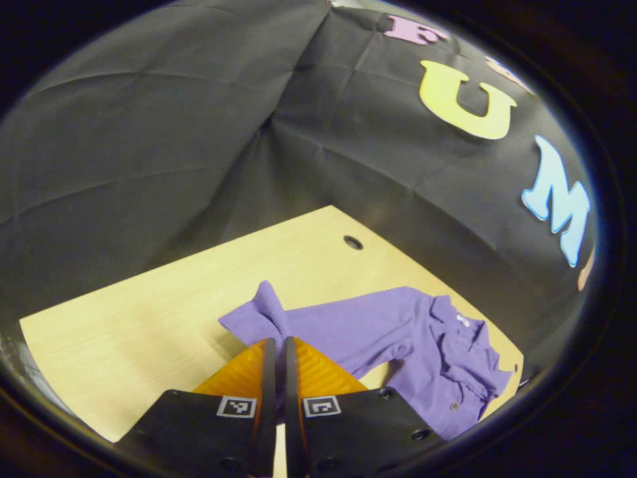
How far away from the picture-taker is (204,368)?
0.481ft

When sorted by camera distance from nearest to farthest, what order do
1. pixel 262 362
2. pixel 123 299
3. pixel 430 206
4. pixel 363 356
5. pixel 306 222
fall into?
pixel 262 362 → pixel 123 299 → pixel 363 356 → pixel 306 222 → pixel 430 206

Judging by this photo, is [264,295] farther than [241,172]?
No

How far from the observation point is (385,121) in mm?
561

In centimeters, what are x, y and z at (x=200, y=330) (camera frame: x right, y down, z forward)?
(-12.0, 11.2, 17.9)

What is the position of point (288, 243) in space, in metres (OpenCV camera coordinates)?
(-0.054, 0.010, 0.391)

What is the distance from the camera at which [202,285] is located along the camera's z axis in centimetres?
22.7

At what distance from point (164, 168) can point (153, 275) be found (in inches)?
20.04

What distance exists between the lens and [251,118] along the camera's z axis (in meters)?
0.676

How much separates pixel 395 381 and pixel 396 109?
29.81 inches

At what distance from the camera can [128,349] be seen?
113 mm

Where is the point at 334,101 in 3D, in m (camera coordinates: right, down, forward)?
(0.087, -0.552, 0.612)

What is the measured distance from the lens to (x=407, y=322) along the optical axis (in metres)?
0.296

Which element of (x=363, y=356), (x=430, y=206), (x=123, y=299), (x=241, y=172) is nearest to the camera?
(x=123, y=299)

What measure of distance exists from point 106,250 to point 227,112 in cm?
68.2

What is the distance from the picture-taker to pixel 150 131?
380 millimetres

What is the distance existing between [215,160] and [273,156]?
245 mm

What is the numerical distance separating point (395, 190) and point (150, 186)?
760 mm

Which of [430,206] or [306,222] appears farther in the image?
[430,206]

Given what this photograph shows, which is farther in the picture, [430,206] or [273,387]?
[430,206]

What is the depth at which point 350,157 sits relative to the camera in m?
0.653

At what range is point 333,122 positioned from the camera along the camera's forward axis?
25.29 inches

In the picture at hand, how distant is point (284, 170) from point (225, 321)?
75.9cm
